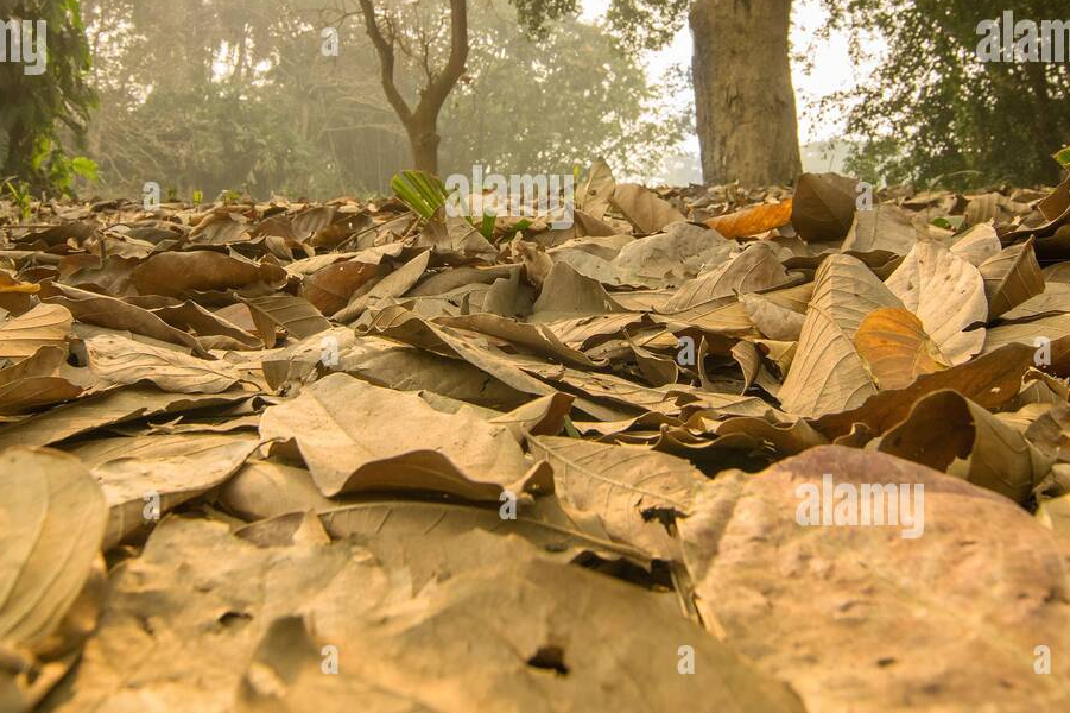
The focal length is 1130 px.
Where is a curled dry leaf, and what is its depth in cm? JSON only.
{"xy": [399, 442], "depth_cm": 50.8}
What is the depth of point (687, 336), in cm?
62.0
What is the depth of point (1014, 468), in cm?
47.8
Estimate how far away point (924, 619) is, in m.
0.436
